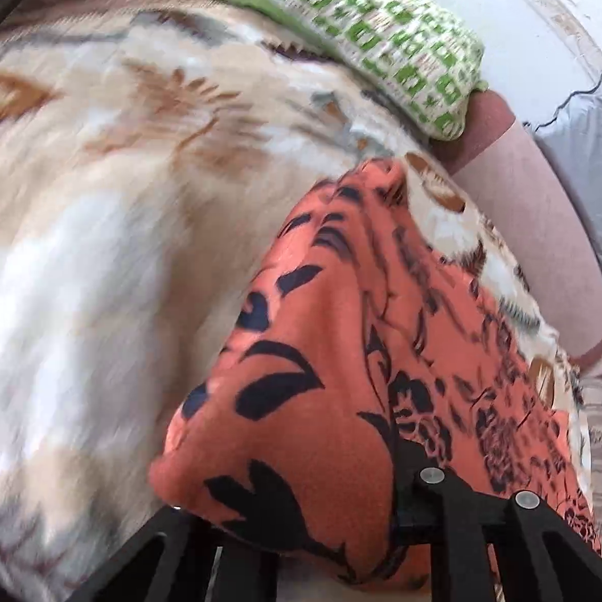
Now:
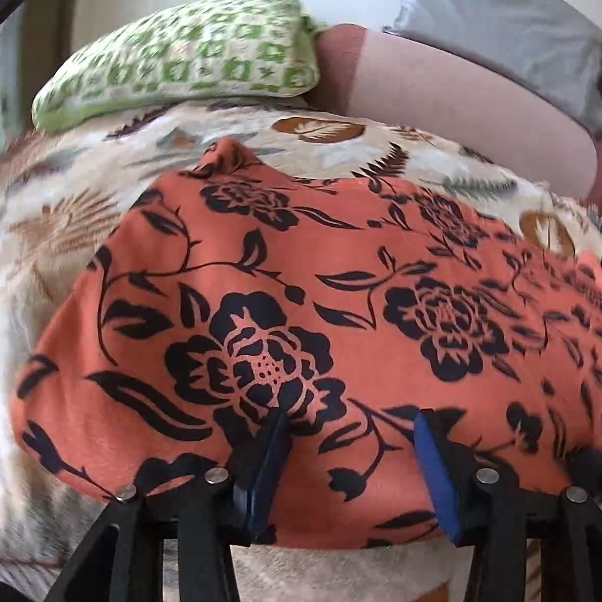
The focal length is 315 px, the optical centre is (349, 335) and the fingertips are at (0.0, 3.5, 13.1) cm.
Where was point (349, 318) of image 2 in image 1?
[461, 424]
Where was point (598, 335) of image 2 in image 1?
[551, 485]
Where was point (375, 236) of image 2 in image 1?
[476, 353]
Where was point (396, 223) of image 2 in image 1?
[483, 343]
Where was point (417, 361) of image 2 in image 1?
[483, 472]
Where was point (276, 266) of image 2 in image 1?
[431, 355]
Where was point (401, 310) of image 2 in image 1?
[481, 430]
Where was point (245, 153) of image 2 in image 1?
[404, 190]
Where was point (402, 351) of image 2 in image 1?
[478, 462]
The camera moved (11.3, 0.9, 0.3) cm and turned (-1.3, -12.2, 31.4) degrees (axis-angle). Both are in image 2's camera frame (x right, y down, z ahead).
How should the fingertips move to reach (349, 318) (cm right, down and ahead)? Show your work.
In image 1: (461, 424)
Lens distortion: small
With the camera's turn undone = (461, 424) rotated by (1.3, 12.2, -31.4) degrees = (574, 328)
Disparity in x = 574 - 349 = 225 px
Pixels from centre = 574 - 349 = 225 px
Depth = (focal length * move right - pixels from centre * move ahead) / disparity = (315 * 11.3 - 225 * 0.3) / 225 = (3559.5 - 67.5) / 225 = 3492 / 225 = 15.5 cm
Right of the camera = (x - centre x) * depth / focal length = (349 - 349) * 15.5 / 315 = 0.0 cm
Down from the camera = (y - centre y) * depth / focal length = (318 - 335) * 15.5 / 315 = -0.8 cm
Offset = (right, down, depth) - fingertips = (0.0, -0.8, 15.5) - (0.0, 3.5, 13.1) = (0.0, -4.3, 2.4) cm
Between the fingers? no
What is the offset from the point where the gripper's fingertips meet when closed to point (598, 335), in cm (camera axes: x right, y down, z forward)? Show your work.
In image 1: (551, 485)
Lens distortion: too large to triangulate
Depth ≈ 20.2 cm
Right of the camera ≈ 20.8 cm
Down from the camera ≈ 0.0 cm
Offset = (right, down, depth) - fingertips = (20.8, 0.0, 20.2) - (0.0, 3.5, 13.1) = (20.8, -3.5, 7.1) cm
Between the fingers? no
